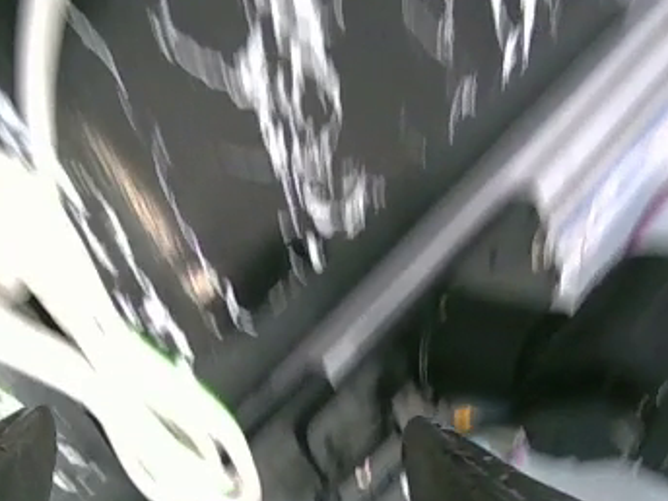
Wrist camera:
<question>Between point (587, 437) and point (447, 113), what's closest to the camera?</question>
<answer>point (587, 437)</answer>
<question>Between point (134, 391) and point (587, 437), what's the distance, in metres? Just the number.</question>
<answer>0.175</answer>
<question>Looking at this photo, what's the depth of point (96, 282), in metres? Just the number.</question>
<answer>0.274</answer>
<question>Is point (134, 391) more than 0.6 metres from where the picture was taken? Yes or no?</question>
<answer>no</answer>
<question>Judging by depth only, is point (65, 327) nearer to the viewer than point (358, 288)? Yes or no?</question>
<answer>yes</answer>
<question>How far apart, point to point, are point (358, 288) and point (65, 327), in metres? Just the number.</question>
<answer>0.152</answer>
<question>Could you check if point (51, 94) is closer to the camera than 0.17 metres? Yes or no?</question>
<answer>no</answer>
